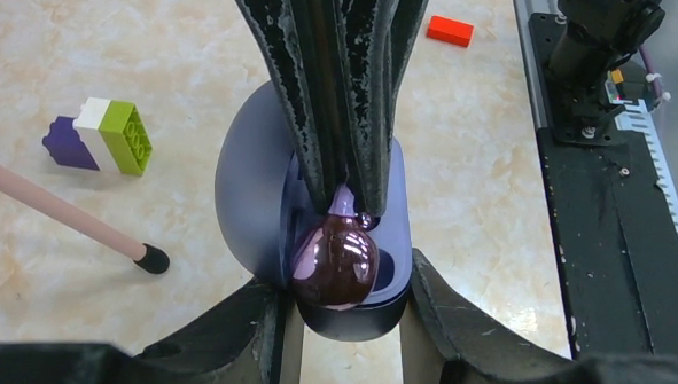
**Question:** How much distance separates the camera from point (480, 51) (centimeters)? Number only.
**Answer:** 57.1

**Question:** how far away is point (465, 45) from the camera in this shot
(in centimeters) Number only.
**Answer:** 57.0

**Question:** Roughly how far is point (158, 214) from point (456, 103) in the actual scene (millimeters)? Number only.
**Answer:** 316

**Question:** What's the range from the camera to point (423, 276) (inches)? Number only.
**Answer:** 4.5

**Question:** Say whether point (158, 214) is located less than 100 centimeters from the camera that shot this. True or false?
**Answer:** True

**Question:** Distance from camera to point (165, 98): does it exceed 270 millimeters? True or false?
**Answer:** True

